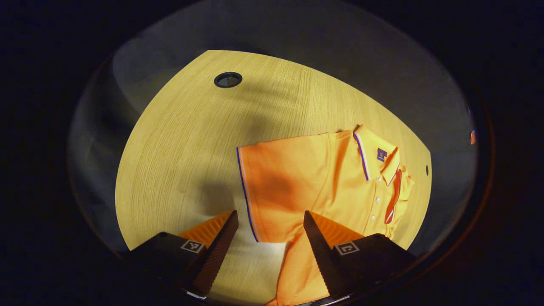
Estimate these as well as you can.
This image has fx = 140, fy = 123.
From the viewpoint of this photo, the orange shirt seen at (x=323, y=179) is 19.4 centimetres away.
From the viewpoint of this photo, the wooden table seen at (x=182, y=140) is 16.9 centimetres away.
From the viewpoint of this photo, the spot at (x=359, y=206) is 18.9 centimetres away.
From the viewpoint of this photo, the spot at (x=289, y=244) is 16.1 centimetres away.
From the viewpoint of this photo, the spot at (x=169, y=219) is 13.5 centimetres away.
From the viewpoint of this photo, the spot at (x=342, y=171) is 19.5 centimetres away.
